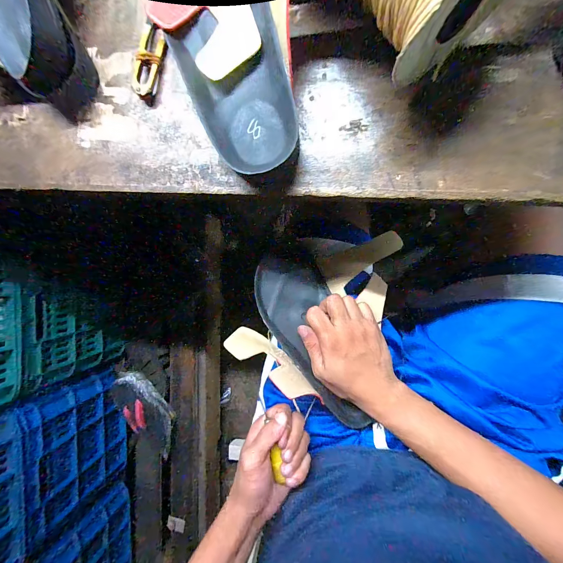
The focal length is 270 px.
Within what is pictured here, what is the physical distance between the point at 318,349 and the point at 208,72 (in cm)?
30.2

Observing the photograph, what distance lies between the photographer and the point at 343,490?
31.8 cm

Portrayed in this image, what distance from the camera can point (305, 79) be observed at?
242mm

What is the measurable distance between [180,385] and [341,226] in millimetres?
708

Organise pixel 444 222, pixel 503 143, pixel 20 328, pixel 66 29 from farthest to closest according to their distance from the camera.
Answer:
pixel 20 328 > pixel 444 222 > pixel 66 29 > pixel 503 143

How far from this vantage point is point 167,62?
0.843 feet

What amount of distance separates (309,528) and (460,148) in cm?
42.4

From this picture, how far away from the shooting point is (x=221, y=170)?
0.843ft

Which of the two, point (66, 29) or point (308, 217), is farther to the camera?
point (308, 217)

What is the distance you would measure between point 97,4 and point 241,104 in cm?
19.7

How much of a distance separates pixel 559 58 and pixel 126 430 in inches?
44.36

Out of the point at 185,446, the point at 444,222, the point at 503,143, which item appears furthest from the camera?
the point at 185,446

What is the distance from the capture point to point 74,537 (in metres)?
0.66

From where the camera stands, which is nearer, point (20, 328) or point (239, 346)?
point (239, 346)

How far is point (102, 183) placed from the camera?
276mm

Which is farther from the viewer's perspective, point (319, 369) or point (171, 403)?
point (171, 403)

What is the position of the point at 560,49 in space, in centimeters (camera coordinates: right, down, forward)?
(21.3, -17.7, 20.5)

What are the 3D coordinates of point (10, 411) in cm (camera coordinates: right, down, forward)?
(-55.6, 26.7, 55.1)

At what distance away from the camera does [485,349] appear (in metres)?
0.35

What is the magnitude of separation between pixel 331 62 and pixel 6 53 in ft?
0.94

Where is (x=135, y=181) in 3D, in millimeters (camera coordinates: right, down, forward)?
(-147, -101, 270)

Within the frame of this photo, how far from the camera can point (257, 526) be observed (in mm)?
308

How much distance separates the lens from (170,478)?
816mm
